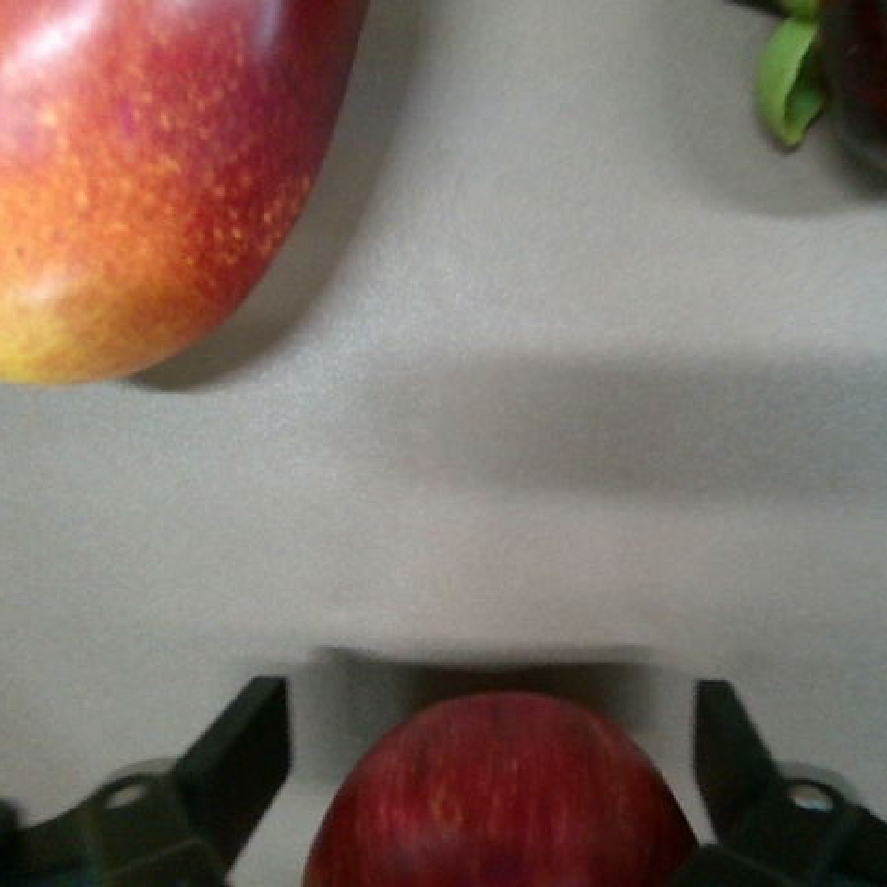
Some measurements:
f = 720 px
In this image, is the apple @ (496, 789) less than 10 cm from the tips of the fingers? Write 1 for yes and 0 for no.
1
